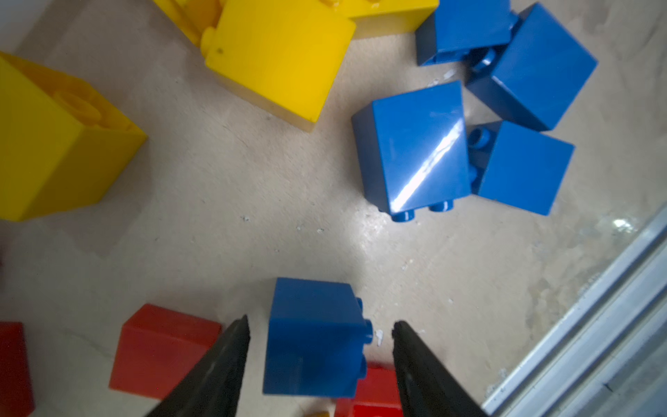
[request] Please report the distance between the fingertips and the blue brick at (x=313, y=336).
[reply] 9 millimeters
